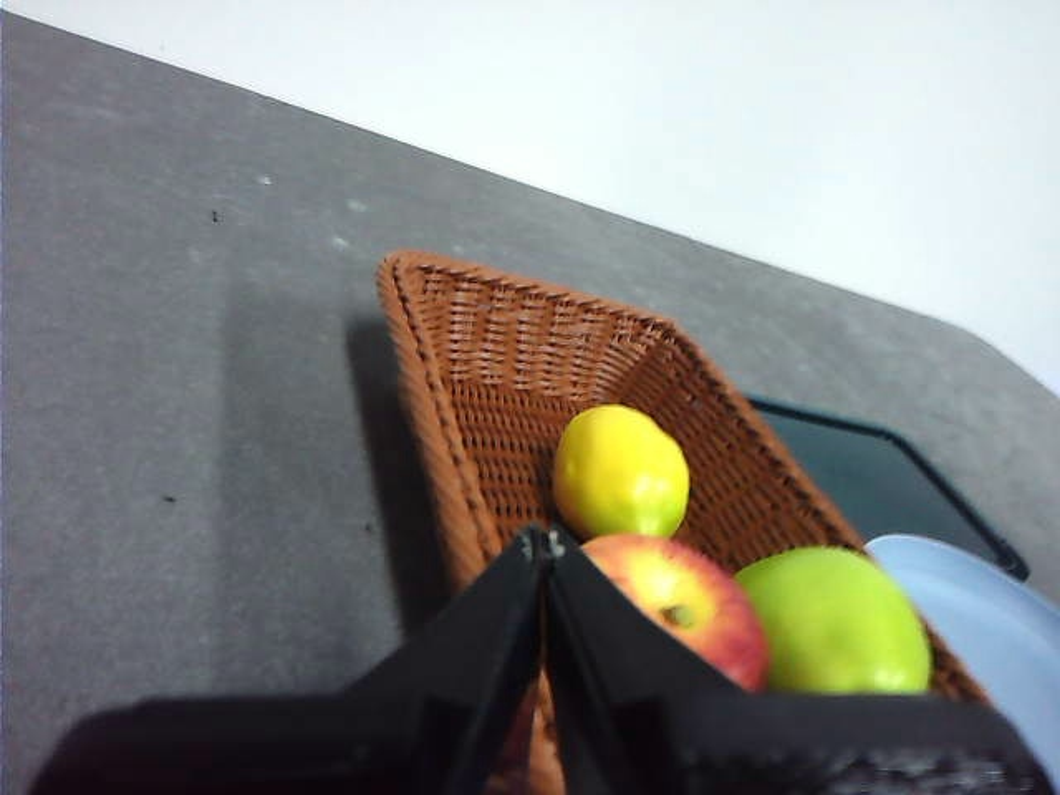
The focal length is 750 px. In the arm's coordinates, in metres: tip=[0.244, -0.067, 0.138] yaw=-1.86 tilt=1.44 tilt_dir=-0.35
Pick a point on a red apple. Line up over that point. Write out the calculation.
Red apple: pixel (679, 600)
Going straight down, the gripper lands: below the picture
Error right in the picture ≈ 0.066 m
Error up in the picture ≈ 0.063 m
Picture right, in the arm's axes = (cos(yaw), sin(yaw)) = (cos(-1.86), sin(-1.86)) = (-0.285, -0.958)
Picture up, in the arm's axes = (-sin(yaw), cos(yaw)) = (0.958, -0.285)
Move = error right × picture right + error up × picture up = 0.066 × (-0.285, -0.958) + 0.063 × (0.958, -0.285) = (0.042, -0.081) m
Goal = tip + move = (0.244, -0.067) + (0.042, -0.081) = (0.286, -0.148) m
Length of the move = √(0.042² + (-0.081)²) = 0.091 m
Lined up before moving (within 0.02 m)? 0.091 ≥ 0.02, so no
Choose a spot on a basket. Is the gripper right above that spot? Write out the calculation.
Basket: pixel (497, 356)
Going straight down, the gripper lands: below the picture
Error right in the picture ≈ 0.012 m
Error up in the picture ≈ 0.268 m
Picture right, in the arm's axes = (cos(yaw), sin(yaw)) = (cos(-1.86), sin(-1.86)) = (-0.285, -0.958)
Picture up, in the arm's axes = (-sin(yaw), cos(yaw)) = (0.958, -0.285)
Move = error right × picture right + error up × picture up = 0.012 × (-0.285, -0.958) + 0.268 × (0.958, -0.285) = (0.253, -0.088) m
Goal = tip + move = (0.244, -0.067) + (0.253, -0.088) = (0.497, -0.155) m
Length of the move = √(0.253² + (-0.088)²) = 0.268 m
Lined up (within 0.02 m)? 0.268 ≥ 0.02, so no
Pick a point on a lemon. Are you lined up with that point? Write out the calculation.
Lemon: pixel (618, 471)
Going straight down, the gripper lands: below the picture
Error right in the picture ≈ 0.061 m
Error up in the picture ≈ 0.148 m
Picture right, in the arm's axes = (cos(yaw), sin(yaw)) = (cos(-1.86), sin(-1.86)) = (-0.285, -0.958)
Picture up, in the arm's axes = (-sin(yaw), cos(yaw)) = (0.958, -0.285)
Move = error right × picture right + error up × picture up = 0.061 × (-0.285, -0.958) + 0.148 × (0.958, -0.285) = (0.124, -0.101) m
Goal = tip + move = (0.244, -0.067) + (0.124, -0.101) = (0.368, -0.168) m
Length of the move = √(0.124² + (-0.101)²) = 0.160 m
Lined up (within 0.02 m)? 0.160 ≥ 0.02, so no
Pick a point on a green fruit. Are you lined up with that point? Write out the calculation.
Green fruit: pixel (835, 620)
Going straight down, the gripper lands: below the picture
Error right in the picture ≈ 0.124 m
Error up in the picture ≈ 0.077 m
Picture right, in the arm's axes = (cos(yaw), sin(yaw)) = (cos(-1.86), sin(-1.86)) = (-0.285, -0.958)
Picture up, in the arm's axes = (-sin(yaw), cos(yaw)) = (0.958, -0.285)
Move = error right × picture right + error up × picture up = 0.124 × (-0.285, -0.958) + 0.077 × (0.958, -0.285) = (0.038, -0.141) m
Goal = tip + move = (0.244, -0.067) + (0.038, -0.141) = (0.282, -0.208) m
Length of the move = √(0.038² + (-0.141)²) = 0.146 m
Lined up (within 0.02 m)? 0.146 ≥ 0.02, so no
